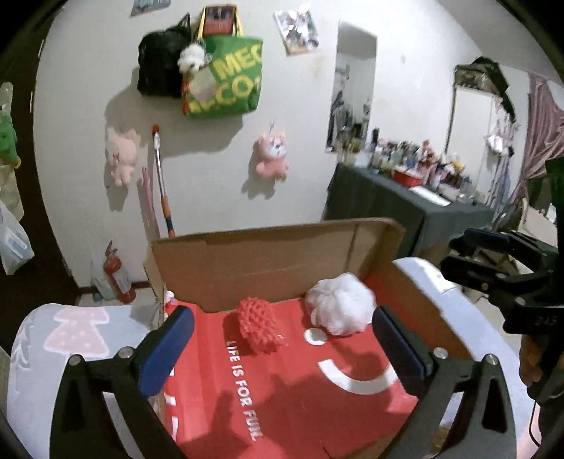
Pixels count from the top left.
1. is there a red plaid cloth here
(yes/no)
No
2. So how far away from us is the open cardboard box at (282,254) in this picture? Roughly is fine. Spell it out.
Twenty-nine centimetres
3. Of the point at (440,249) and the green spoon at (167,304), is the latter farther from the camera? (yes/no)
Not in the image
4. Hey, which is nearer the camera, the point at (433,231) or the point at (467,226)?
The point at (433,231)
